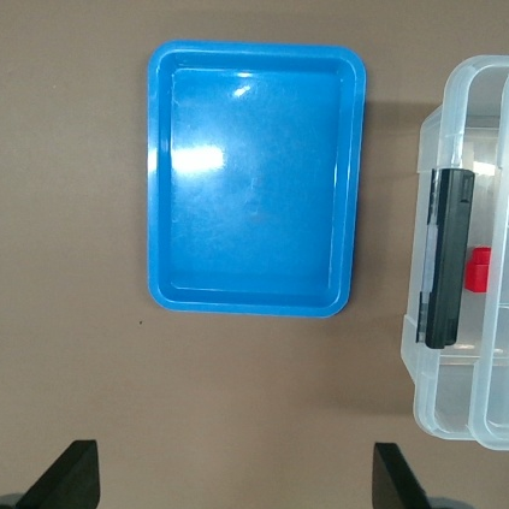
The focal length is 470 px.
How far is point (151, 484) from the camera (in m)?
0.703
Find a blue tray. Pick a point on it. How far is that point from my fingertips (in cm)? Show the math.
Where the fingertips would meet: at (235, 470), depth ~ 16.4 cm
Blue tray: at (256, 123), depth ~ 59.2 cm
Forward = object depth - fingertip depth = 59.2 - 16.4 = 42.8 cm
Right of the fingertips ~ 0.0 cm
Down from the fingertips ~ -27.9 cm
Distance = sqrt(forward**2 + right**2 + down**2) = sqrt(42.8**2 + 0.0**2 + (-27.9)**2) = 51.1 cm
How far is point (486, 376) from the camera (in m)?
0.477
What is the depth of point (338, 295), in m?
0.605
